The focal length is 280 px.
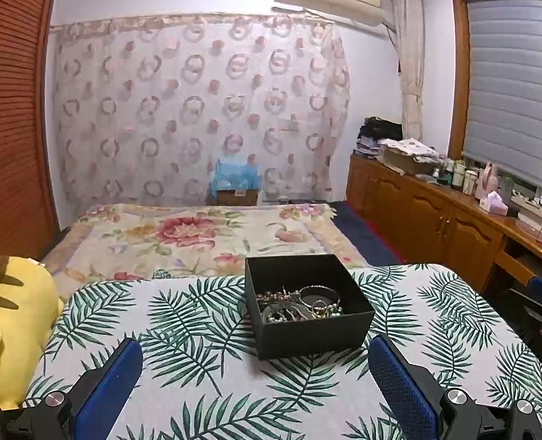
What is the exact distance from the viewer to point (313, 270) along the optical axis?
0.387 m

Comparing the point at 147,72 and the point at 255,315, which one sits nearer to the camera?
the point at 255,315

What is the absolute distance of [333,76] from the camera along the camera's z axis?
80.96 inches

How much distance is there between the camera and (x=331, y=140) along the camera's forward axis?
2.234 meters

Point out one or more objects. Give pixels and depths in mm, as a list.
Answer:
- leaf-print tablecloth (238, 429): 195 mm
- black open box (318, 335): 274 mm
- floral blanket (202, 232): 1208 mm
- wooden sideboard (440, 214): 1418 mm

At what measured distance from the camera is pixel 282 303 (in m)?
0.334

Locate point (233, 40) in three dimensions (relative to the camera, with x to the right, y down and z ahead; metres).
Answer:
(-0.255, -1.370, 1.804)

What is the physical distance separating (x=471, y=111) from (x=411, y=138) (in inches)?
21.59

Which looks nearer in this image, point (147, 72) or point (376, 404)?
point (376, 404)

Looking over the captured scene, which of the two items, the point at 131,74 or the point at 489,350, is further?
the point at 131,74

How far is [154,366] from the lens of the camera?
0.249 metres

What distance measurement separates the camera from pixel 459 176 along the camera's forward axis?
5.164ft

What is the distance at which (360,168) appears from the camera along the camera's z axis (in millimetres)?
2222

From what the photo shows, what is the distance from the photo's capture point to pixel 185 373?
24.7 centimetres

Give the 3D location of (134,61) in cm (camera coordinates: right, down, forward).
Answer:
(-96.0, -120.8, 165.4)

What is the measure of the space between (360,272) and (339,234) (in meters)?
0.883

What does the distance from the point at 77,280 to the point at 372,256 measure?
1.109 meters

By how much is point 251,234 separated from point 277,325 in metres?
0.986
